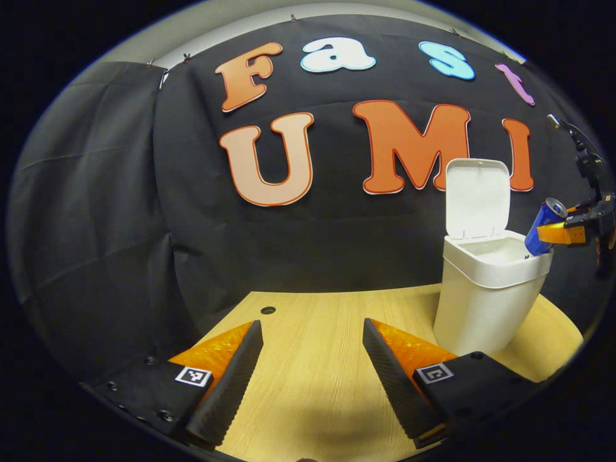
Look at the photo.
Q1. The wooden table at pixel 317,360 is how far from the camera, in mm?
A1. The wooden table at pixel 317,360 sits about 404 millimeters away.

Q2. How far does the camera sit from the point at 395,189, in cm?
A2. 53 centimeters.

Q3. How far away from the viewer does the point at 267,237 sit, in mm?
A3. Close to 648 millimeters.

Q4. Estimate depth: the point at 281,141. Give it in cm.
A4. Somewhere near 54 centimeters.

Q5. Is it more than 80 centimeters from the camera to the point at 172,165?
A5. no

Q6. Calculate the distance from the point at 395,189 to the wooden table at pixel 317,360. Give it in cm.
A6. Estimated: 55 centimeters.

